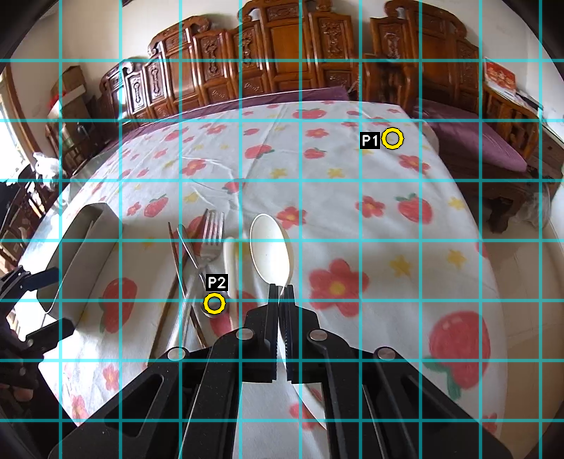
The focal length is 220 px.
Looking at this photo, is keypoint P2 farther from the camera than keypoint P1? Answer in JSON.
{"estimate": false}
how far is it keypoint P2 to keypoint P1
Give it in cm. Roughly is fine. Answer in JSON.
{"estimate_cm": 39}
